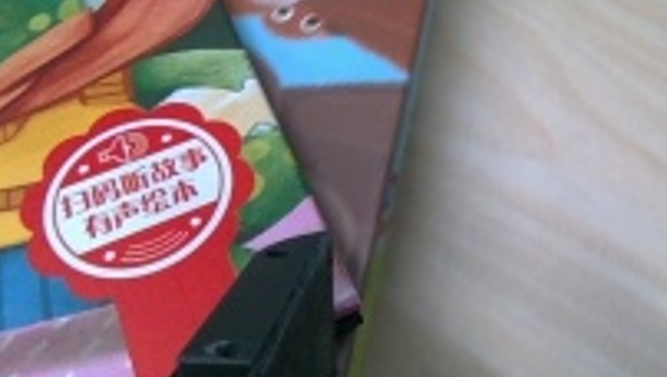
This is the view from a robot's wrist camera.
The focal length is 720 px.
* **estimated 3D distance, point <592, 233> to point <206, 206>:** 82 millimetres
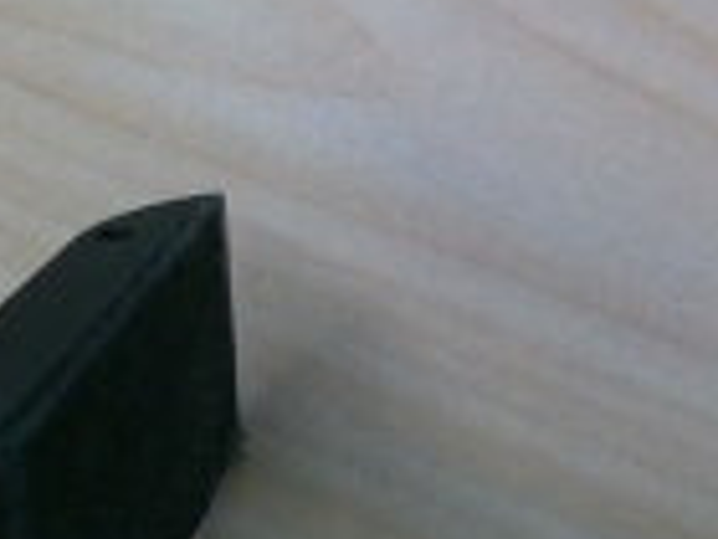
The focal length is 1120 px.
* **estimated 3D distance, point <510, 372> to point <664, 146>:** 30 millimetres
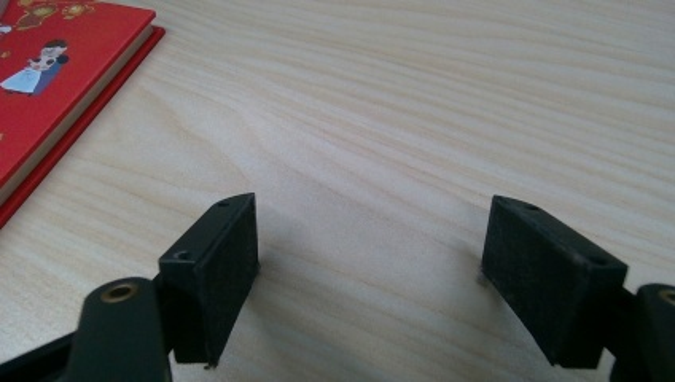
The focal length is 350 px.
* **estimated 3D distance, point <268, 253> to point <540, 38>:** 155 millimetres
